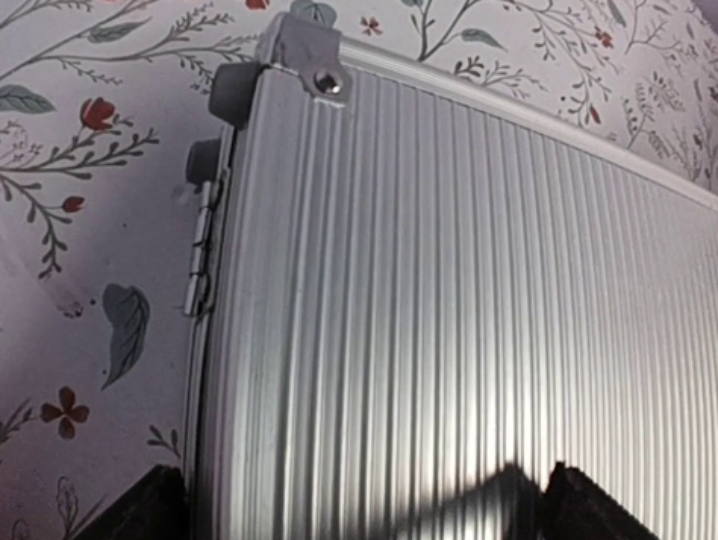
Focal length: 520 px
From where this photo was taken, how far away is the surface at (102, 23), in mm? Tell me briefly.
Roughly 146 millimeters from the viewpoint.
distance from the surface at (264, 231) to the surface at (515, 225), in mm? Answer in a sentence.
The distance is about 60 millimeters.
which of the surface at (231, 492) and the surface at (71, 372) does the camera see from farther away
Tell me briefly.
Probably the surface at (71, 372).
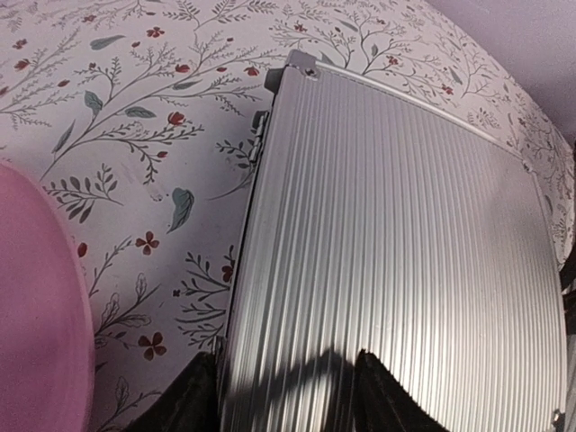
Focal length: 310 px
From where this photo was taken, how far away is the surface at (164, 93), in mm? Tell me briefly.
Roughly 198 millimeters from the viewpoint.
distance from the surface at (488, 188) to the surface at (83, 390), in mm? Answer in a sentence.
The distance is about 239 millimeters.
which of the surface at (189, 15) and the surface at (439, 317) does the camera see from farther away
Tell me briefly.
Probably the surface at (189, 15).
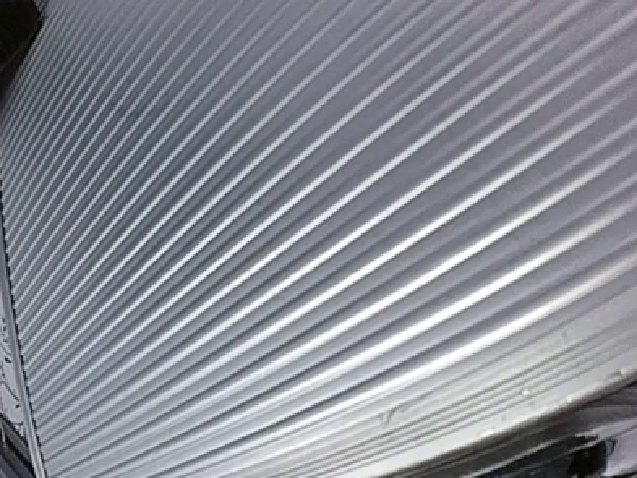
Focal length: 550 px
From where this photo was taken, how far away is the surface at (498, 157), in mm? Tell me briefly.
Roughly 60 millimeters from the viewpoint.
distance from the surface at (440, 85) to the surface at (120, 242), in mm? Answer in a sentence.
The distance is about 73 millimeters.
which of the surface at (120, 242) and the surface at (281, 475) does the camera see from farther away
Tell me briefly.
Probably the surface at (120, 242).
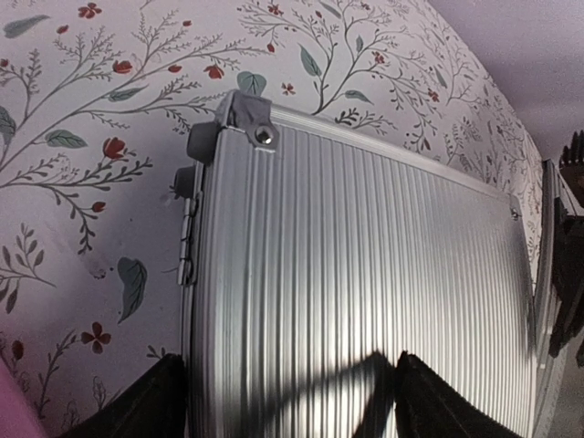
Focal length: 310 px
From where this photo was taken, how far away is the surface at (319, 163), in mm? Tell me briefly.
Roughly 109 millimeters from the viewpoint.
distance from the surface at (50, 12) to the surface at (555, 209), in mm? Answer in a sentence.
The distance is about 669 millimeters.
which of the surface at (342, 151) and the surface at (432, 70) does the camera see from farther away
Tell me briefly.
Probably the surface at (432, 70).
